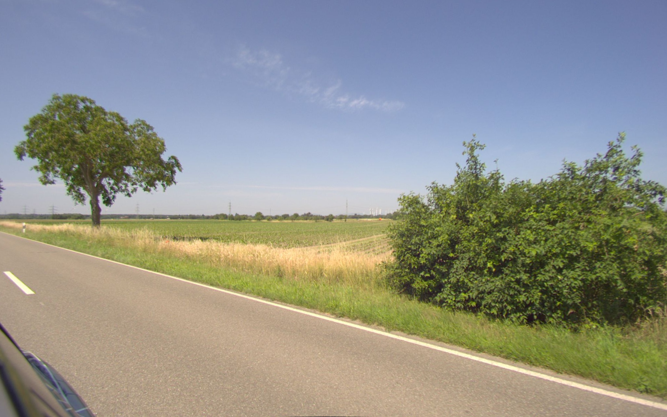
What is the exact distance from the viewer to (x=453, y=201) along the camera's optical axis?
21.9 ft

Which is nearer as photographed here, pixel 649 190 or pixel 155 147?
pixel 649 190

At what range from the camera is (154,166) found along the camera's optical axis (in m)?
25.6

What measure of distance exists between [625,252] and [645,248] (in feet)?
1.22

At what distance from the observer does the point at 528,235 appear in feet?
16.3

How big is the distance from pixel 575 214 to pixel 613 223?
0.74 metres

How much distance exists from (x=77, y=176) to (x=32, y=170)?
585 cm

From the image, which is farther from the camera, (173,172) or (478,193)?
(173,172)

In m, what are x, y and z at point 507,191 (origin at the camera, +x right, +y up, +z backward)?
(2.92, 0.24, -5.64)

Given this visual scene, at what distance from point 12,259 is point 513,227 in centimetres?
1577

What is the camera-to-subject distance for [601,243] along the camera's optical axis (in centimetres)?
442

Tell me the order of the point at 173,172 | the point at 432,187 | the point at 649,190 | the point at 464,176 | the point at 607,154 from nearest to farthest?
1. the point at 649,190
2. the point at 607,154
3. the point at 464,176
4. the point at 432,187
5. the point at 173,172

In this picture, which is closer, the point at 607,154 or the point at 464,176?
the point at 607,154

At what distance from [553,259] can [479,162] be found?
1.71 m

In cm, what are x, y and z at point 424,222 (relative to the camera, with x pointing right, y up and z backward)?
(187, -29, -671)

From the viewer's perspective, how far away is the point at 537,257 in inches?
196

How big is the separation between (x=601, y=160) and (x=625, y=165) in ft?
1.63

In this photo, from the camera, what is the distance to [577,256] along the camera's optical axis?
4.73 metres

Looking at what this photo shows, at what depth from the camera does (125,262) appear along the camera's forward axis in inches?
457

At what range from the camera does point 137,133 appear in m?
26.7

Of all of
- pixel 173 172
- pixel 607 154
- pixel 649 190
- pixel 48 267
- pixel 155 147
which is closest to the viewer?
pixel 649 190

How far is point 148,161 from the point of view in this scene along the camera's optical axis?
31.4 meters

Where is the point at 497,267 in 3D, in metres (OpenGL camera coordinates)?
(2.53, -0.88, -5.18)
